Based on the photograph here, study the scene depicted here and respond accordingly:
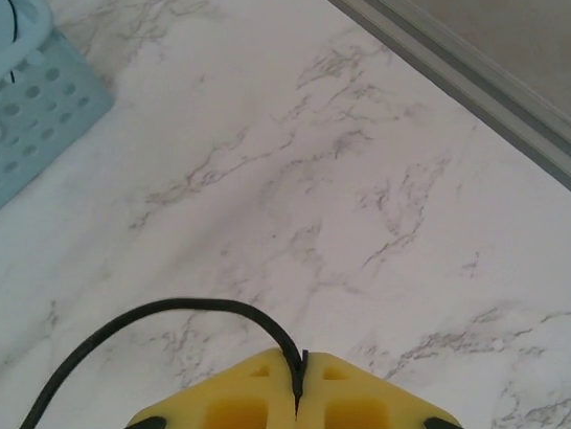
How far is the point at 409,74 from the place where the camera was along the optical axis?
26.3cm

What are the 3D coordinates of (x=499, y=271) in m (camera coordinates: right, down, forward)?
(0.118, 0.031, 0.223)

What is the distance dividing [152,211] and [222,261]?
0.057 m

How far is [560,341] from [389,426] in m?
0.196

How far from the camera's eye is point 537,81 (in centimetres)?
26.1

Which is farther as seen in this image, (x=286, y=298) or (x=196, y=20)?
(x=196, y=20)

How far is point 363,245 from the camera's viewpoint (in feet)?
0.779

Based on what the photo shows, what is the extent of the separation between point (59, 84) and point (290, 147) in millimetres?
137

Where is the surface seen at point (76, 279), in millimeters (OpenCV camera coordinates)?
(-129, 40, 256)

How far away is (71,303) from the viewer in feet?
0.827

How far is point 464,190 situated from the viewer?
0.781 feet

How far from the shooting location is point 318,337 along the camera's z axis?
0.227 metres

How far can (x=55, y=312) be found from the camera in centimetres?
25.2

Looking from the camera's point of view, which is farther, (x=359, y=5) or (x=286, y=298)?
(x=359, y=5)

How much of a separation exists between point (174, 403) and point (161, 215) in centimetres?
20.2

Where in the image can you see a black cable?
(169,306)

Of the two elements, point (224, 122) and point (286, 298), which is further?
point (224, 122)

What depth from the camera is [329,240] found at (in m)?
0.241
